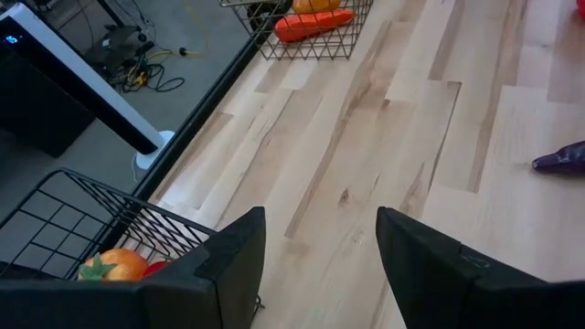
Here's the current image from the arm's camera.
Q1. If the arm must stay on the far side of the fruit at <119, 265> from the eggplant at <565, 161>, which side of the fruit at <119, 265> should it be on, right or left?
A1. left

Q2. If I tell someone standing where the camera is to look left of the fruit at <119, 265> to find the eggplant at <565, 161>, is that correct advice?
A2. no

